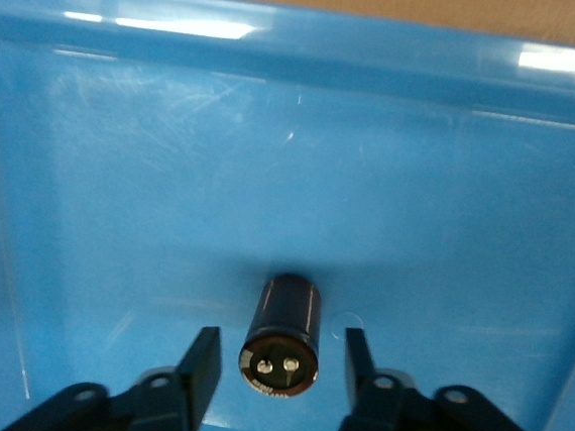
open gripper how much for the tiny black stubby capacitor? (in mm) 27 mm
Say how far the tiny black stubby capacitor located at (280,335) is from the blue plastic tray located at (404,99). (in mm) 102 mm
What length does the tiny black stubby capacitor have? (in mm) 54 mm
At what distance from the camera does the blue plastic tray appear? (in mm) 156 mm
